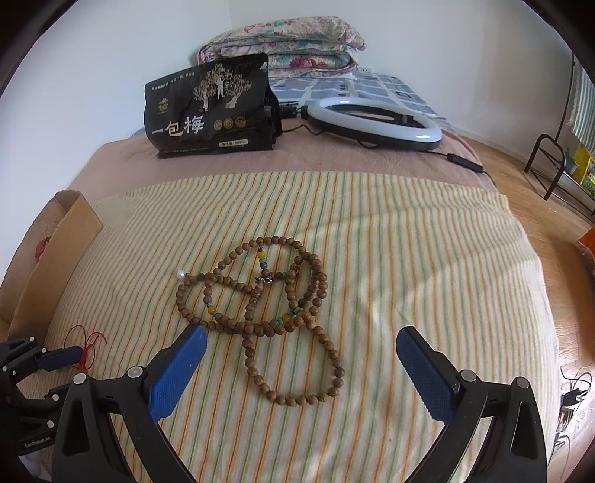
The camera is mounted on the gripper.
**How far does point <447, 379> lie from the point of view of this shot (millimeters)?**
60 mm from the camera.

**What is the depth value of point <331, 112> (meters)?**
Around 0.299 m.

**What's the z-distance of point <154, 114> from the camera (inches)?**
Looks like 10.8 in.

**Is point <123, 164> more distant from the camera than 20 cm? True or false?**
True.

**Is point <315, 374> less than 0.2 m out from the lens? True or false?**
True.

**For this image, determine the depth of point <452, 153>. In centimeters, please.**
Somewhere near 27.8 cm.

